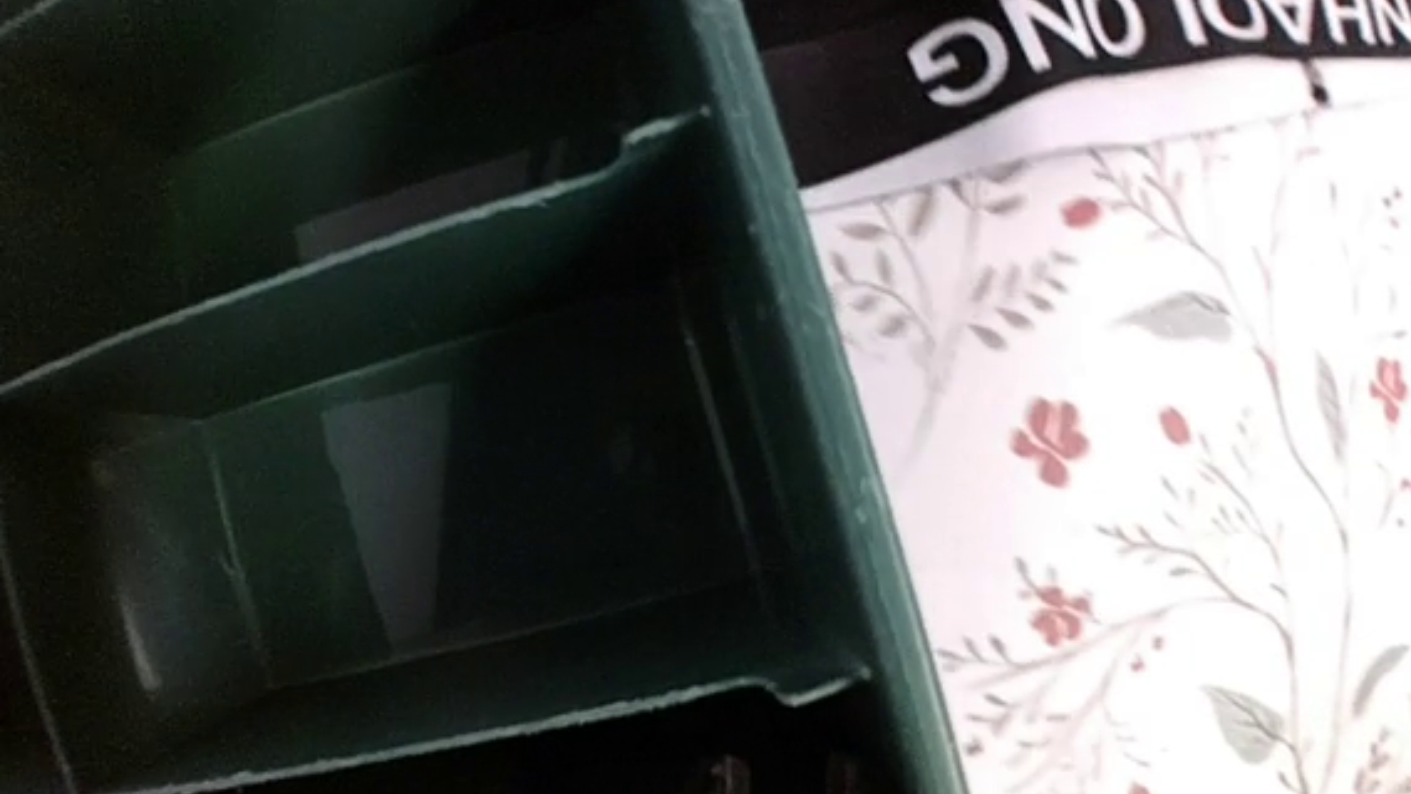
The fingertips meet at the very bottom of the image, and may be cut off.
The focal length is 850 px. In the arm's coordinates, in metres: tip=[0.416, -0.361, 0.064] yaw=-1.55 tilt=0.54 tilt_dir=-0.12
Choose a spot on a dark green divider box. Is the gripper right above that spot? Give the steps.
Dark green divider box: pixel (432, 425)
Where the gripper would land: (762, 661)
Error right in the image ~ -0.060 m
Error up in the image ~ 0.045 m
Image right, in the arm's axes = (cos(yaw), sin(yaw)) = (cos(-1.55), sin(-1.55)) = (0.021, -1.000)
Image up, in the arm's axes = (-sin(yaw), cos(yaw)) = (1.000, 0.021)
Move = error right * image right + error up * image up = -0.060 * (0.021, -1.000) + 0.045 * (1.000, 0.021) = (0.044, 0.061) m
Target = tip + move = (0.416, -0.361) + (0.044, 0.061) = (0.460, -0.300) m
Distance to move = sqrt(0.044**2 + 0.061**2) = 0.075 m
Lined up (within 0.02 m)? 0.075 >= 0.02, so no
